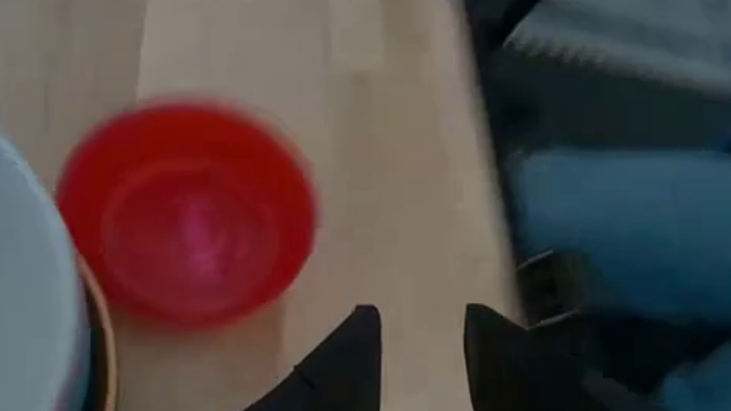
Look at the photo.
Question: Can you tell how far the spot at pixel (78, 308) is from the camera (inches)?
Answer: About 5.2 inches from the camera.

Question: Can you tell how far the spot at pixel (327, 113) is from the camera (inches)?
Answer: About 14.2 inches from the camera.

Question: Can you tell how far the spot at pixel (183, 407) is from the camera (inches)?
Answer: About 10.0 inches from the camera.

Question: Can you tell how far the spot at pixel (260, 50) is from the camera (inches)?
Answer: About 14.4 inches from the camera.

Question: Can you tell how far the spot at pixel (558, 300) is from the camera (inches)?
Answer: About 12.1 inches from the camera.

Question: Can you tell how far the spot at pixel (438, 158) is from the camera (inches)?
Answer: About 14.9 inches from the camera.

